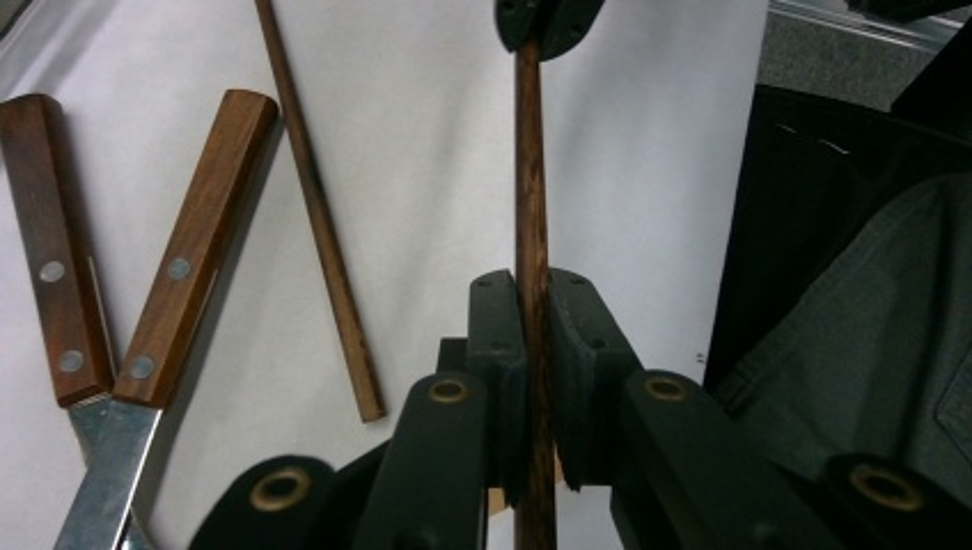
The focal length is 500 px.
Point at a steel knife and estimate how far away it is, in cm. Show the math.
Position in the image: (150, 372)
Opposite edges: (143, 314), (192, 333)
Apparent size = √((192 - 143)² + (333 - 314)²) = 53 px
True size ≈ 1.4 cm
Depth = focal length · true size / apparent size = 500 · 1.4 / 53 = 13.2 cm
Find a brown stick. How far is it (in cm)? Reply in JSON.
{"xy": [312, 182], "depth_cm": 15.8}
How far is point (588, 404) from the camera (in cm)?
7.5
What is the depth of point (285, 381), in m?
0.14
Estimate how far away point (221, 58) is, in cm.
17.1
